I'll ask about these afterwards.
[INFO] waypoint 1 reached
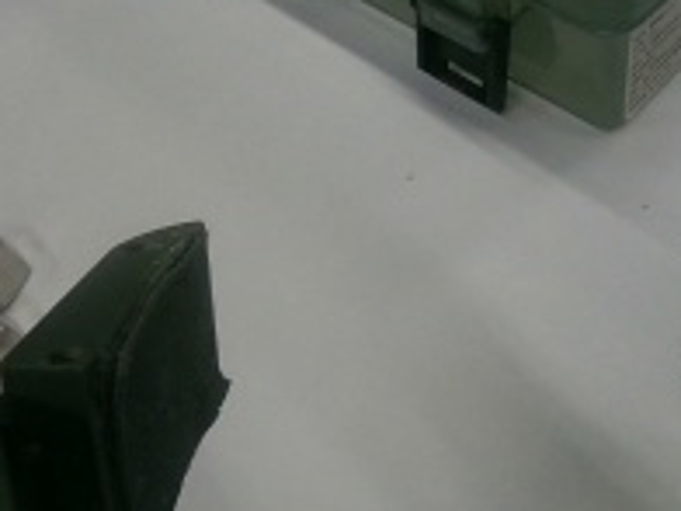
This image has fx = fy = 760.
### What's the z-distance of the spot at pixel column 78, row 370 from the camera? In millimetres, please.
69 mm.

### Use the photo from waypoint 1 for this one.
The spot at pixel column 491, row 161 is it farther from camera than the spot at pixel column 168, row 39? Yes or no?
No.

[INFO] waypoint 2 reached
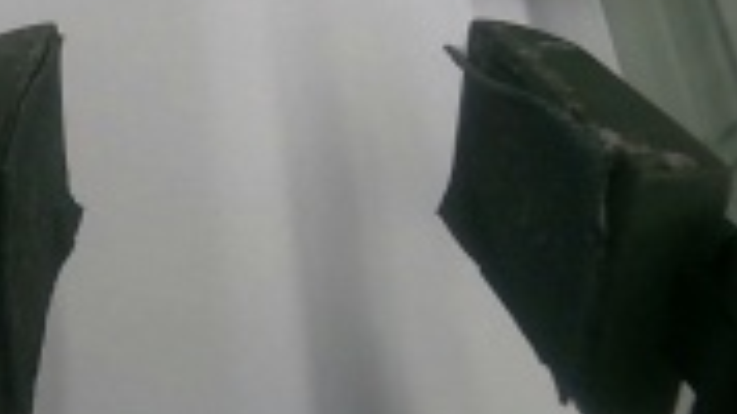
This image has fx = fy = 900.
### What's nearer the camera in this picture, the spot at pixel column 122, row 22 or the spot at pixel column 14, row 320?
The spot at pixel column 14, row 320.

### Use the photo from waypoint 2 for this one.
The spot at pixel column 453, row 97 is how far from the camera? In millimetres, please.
169 mm.

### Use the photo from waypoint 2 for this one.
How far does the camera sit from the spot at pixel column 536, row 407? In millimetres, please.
156 mm.

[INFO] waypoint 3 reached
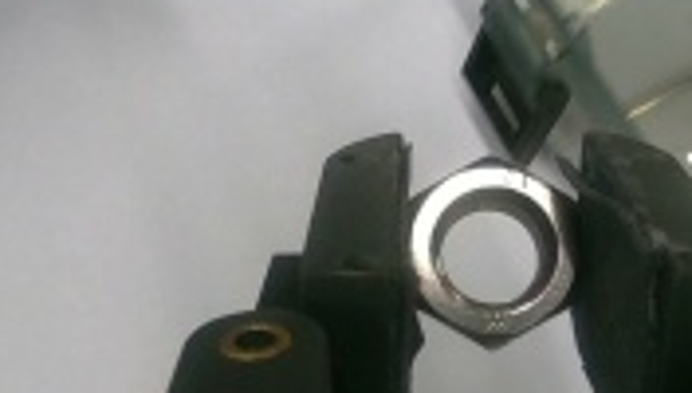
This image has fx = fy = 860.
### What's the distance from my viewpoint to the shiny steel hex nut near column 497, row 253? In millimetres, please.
180 mm.

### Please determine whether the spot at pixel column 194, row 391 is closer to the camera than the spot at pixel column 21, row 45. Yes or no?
Yes.

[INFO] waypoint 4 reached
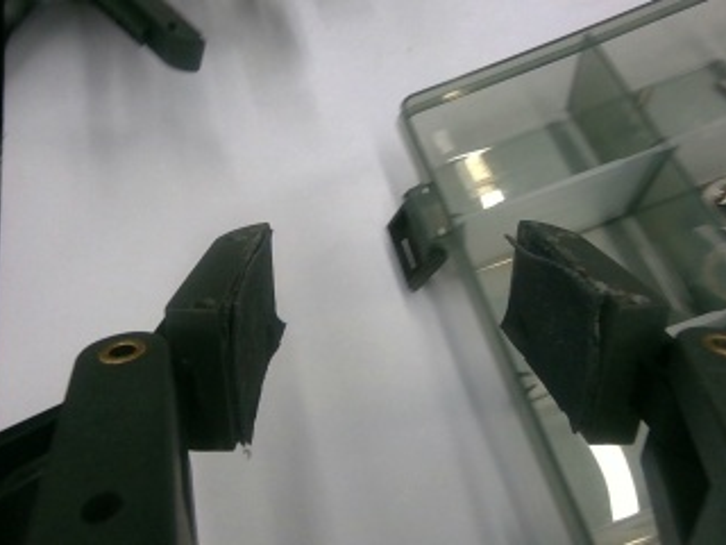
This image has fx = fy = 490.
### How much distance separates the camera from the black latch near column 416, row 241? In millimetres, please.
166 mm.

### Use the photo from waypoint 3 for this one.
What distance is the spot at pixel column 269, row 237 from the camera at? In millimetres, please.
202 mm.

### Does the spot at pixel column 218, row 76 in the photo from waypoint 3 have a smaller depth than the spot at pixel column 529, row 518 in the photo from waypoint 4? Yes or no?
No.

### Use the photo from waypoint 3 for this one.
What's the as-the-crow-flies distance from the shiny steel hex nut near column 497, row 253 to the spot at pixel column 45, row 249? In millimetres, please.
117 mm.

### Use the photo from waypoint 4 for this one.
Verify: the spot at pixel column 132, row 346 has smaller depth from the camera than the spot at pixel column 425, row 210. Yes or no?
Yes.

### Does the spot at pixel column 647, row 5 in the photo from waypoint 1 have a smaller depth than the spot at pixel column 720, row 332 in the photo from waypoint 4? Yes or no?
No.

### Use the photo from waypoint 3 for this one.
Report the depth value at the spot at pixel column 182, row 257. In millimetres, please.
209 mm.

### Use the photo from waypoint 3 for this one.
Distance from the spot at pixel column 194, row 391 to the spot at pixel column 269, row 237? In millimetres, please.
133 mm.

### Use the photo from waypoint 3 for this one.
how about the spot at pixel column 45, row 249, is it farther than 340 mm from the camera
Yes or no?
No.

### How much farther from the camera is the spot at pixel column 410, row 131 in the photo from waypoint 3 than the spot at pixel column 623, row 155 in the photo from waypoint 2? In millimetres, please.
117 mm.

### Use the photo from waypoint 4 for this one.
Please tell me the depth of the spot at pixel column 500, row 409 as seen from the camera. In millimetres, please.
160 mm.

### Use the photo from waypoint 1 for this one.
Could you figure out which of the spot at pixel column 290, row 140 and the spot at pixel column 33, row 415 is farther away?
The spot at pixel column 290, row 140.

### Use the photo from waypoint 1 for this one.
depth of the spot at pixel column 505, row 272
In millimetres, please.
160 mm.

